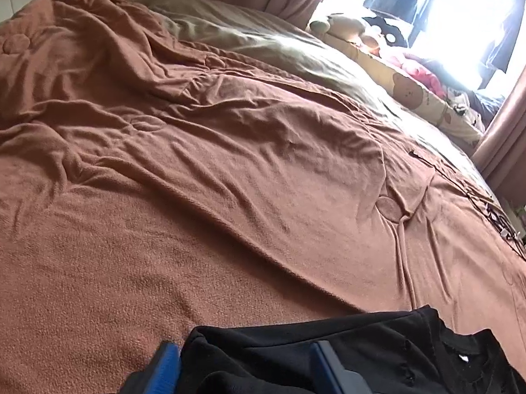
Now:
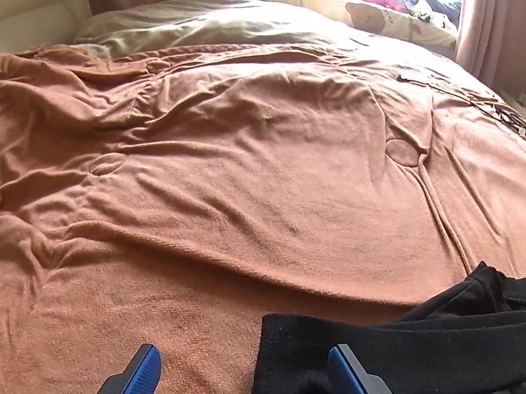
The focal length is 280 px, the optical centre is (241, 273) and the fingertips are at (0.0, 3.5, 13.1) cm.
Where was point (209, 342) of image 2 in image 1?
[198, 280]
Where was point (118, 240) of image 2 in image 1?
[145, 183]
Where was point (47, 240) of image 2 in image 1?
[80, 159]
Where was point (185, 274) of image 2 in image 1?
[193, 226]
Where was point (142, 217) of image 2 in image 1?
[169, 174]
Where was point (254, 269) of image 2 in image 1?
[250, 241]
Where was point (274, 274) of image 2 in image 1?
[264, 250]
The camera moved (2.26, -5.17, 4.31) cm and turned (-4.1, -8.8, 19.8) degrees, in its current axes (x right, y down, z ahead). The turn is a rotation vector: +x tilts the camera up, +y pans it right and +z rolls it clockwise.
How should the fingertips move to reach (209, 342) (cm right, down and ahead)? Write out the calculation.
Match in image 1: (198, 280)
Lens distortion: small
With the camera's turn undone = (198, 280) rotated by (4.1, 8.8, -19.8) degrees = (242, 267)
Disparity in y = 267 - 342 = -75 px
Pixels from centre = 267 - 273 = -6 px
Depth = (focal length * move down - pixels from centre * move ahead) / disparity = (280 * (-5.17) - (-6) * 4.31) / (-75) = (-1447.6 - (-25.86)) / (-75) = -1421.74 / (-75) = 19.0 cm
Right of the camera = (x - centre x) * depth / focal length = (209 - 241) * 19.0 / 280 = -2.2 cm
Down from the camera = (y - centre y) * depth / focal length = (342 - 273) * 19.0 / 280 = 4.7 cm
From the fingertips = (right, down, depth) - fingertips = (-2.2, 4.7, 19.0) - (0.0, 3.5, 13.1) = (-2.2, 1.2, 5.9) cm
Between the fingers? no
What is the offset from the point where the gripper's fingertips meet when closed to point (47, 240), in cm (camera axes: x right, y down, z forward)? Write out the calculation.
Match in image 1: (80, 159)
Lens distortion: noticeable, but triangulation still works here
With the camera's turn undone = (80, 159) rotated by (4.1, 8.8, -19.8) degrees = (100, 197)
Disparity in x = 100 - 47 = 53 px
Pixels from centre = 100 - 241 = -141 px
Depth = (focal length * move right - pixels from centre * move ahead) / disparity = (280 * 2.26 - (-141) * 4.31) / 53 = (632.8 - (-607.71)) / 53 = 1240.51 / 53 = 23.4 cm
Right of the camera ~ -19.7 cm
Down from the camera ~ -3.4 cm
From the fingertips = (right, down, depth) - fingertips = (-19.7, -3.4, 23.4) - (0.0, 3.5, 13.1) = (-19.7, -6.9, 10.3) cm
Between the fingers? no
